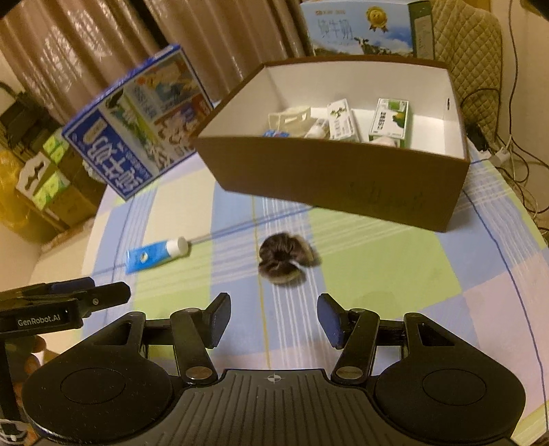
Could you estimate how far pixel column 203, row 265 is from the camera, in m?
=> About 0.358 m.
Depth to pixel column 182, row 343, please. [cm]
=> 7.1 cm, roughly.
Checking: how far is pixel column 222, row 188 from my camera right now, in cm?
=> 41.7 cm.
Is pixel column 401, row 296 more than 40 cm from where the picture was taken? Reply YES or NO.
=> NO
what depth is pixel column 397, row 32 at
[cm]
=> The depth is 32.5 cm.
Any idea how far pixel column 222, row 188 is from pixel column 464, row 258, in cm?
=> I'd say 37.2 cm.
